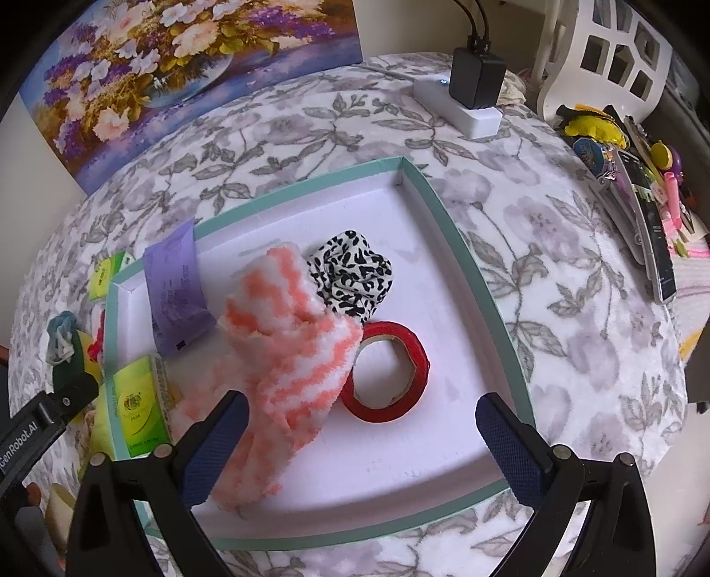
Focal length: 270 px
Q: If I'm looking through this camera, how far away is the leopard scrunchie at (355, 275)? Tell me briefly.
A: Looking through the camera, the leopard scrunchie at (355, 275) is about 15.6 cm away.
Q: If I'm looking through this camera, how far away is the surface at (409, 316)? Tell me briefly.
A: Looking through the camera, the surface at (409, 316) is about 17.4 cm away.
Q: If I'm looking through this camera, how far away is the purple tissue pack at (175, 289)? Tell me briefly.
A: Looking through the camera, the purple tissue pack at (175, 289) is about 16.3 cm away.
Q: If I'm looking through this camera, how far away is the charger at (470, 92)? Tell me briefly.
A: Looking through the camera, the charger at (470, 92) is about 19.1 cm away.
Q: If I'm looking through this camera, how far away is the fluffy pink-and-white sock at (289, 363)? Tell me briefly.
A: Looking through the camera, the fluffy pink-and-white sock at (289, 363) is about 10.5 cm away.
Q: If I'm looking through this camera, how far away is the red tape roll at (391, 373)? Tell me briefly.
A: Looking through the camera, the red tape roll at (391, 373) is about 16.4 cm away.
